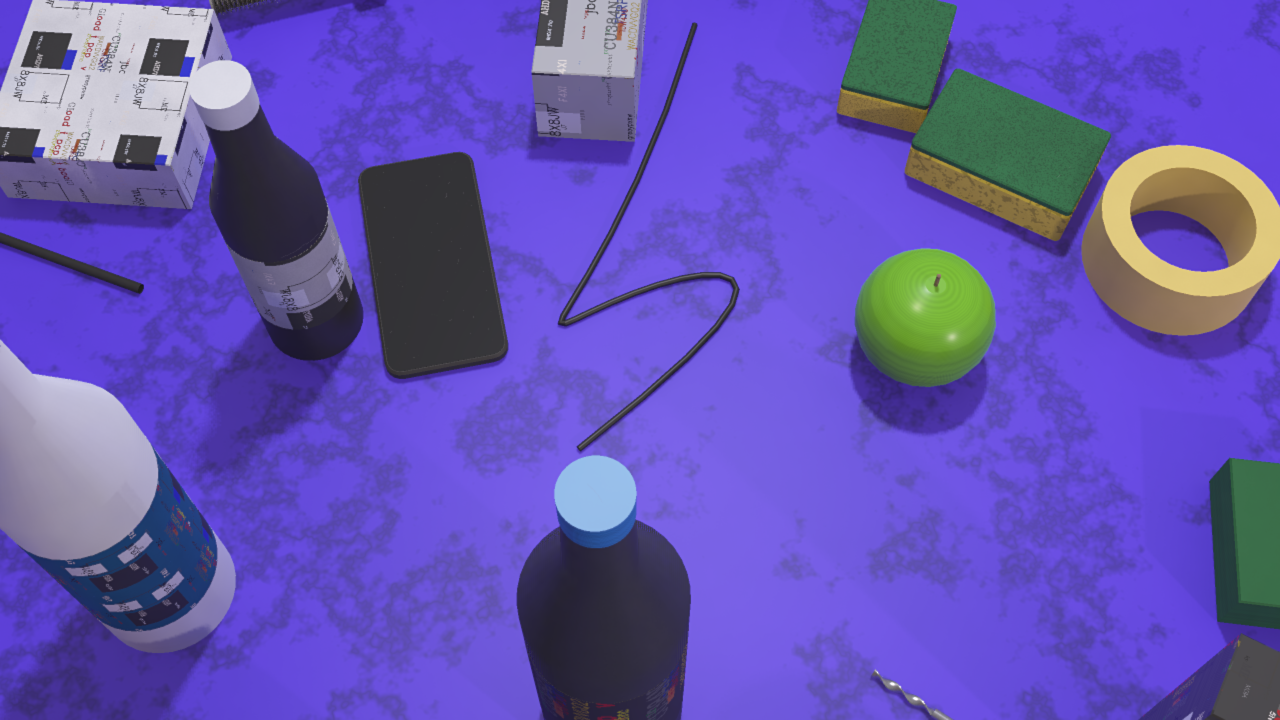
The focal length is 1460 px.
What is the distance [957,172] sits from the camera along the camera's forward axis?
3.055 feet

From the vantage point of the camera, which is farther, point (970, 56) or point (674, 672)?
point (970, 56)

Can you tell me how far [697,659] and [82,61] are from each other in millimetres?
551

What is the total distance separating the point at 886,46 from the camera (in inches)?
38.27

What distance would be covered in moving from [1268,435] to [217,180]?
2.043ft

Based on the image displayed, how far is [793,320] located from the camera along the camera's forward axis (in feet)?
2.992

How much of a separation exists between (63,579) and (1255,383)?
68.6 cm

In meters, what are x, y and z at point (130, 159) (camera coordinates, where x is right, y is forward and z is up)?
(-0.318, 0.911, 0.125)

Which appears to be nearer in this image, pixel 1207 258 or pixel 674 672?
pixel 674 672

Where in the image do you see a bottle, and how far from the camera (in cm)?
[275, 221], 77.3 cm

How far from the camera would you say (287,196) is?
0.769 meters

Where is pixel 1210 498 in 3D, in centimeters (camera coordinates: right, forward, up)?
(33.3, 85.3, -8.1)

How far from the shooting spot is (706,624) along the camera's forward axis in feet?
2.692

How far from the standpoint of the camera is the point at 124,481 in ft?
2.173

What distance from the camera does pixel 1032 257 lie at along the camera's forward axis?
93.3 cm

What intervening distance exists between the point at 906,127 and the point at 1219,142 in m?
0.209

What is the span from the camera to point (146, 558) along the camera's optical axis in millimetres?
714

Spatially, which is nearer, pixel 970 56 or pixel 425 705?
pixel 425 705
